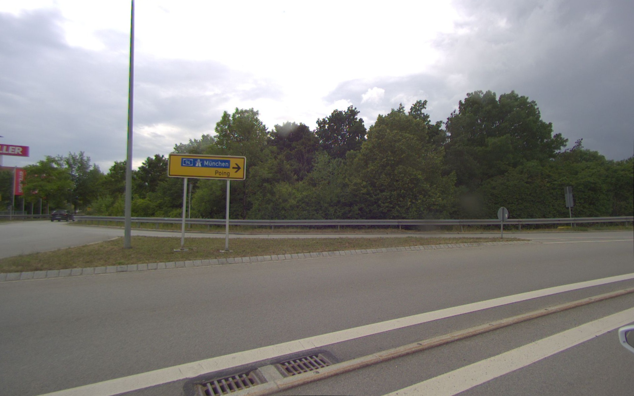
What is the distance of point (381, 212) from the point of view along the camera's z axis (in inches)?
851

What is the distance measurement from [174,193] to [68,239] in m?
18.8

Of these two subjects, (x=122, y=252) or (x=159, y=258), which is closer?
(x=159, y=258)

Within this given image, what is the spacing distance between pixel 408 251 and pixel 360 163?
14540 millimetres

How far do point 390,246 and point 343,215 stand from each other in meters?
11.4

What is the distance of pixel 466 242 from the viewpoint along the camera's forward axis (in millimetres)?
11576

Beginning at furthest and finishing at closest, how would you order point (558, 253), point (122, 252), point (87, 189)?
point (87, 189) → point (558, 253) → point (122, 252)

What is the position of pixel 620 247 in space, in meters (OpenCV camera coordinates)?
(10.63, 1.59, 11.48)

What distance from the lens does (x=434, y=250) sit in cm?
1002

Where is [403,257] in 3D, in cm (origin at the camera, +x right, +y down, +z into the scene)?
(228, 149, 881)

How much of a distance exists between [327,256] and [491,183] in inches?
965

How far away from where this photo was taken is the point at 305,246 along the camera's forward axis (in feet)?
33.2

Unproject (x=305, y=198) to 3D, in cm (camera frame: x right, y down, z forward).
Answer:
(-94, -11, 2191)

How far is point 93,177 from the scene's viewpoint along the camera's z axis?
6443 cm

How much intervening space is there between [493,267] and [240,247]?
6764 mm

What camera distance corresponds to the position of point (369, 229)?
19453mm

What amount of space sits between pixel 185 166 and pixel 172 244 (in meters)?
3.01

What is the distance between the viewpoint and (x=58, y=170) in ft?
180

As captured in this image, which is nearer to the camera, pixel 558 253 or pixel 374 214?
pixel 558 253

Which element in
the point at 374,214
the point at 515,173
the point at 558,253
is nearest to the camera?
the point at 558,253

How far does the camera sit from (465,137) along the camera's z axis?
33.8 metres

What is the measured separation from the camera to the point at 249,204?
25.8 meters

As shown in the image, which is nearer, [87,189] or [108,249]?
[108,249]
